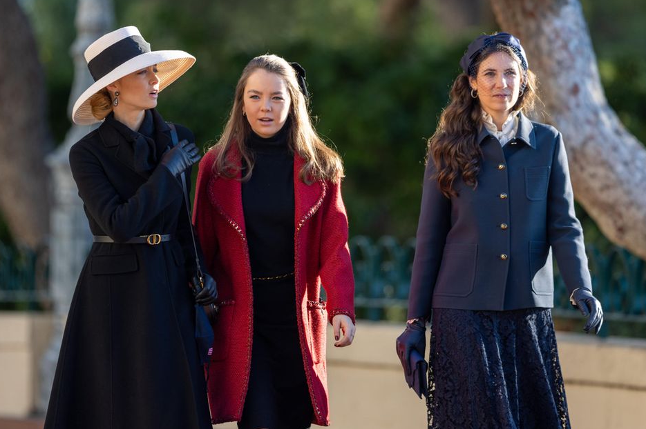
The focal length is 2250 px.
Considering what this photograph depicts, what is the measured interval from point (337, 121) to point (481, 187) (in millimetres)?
11219

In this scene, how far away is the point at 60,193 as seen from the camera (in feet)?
57.0

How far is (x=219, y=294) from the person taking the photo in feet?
29.1

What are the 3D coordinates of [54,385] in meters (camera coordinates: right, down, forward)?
(-0.98, 0.63, 8.23)

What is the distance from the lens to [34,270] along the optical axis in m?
18.2

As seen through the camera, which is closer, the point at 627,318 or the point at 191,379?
the point at 191,379

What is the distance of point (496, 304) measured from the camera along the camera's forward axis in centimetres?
787

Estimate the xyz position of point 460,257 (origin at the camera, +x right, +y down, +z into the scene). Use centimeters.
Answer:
(49, 15, 805)

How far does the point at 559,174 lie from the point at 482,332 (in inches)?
26.2

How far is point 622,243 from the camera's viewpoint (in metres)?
11.8

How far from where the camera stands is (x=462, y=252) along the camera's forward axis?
8.05 meters

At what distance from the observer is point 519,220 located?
7.99m

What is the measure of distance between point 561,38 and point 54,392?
15.1ft

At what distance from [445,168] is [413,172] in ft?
36.9

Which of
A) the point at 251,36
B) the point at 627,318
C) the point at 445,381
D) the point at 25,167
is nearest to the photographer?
the point at 445,381

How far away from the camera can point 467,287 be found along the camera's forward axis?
7.96m

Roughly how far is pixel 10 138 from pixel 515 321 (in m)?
13.6

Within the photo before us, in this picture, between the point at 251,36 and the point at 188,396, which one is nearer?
the point at 188,396

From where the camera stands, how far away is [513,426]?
25.3 feet

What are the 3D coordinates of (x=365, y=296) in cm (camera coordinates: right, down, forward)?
(28, 53, 1447)

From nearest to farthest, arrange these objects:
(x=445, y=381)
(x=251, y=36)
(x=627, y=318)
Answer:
(x=445, y=381)
(x=627, y=318)
(x=251, y=36)

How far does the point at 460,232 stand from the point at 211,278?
3.18ft
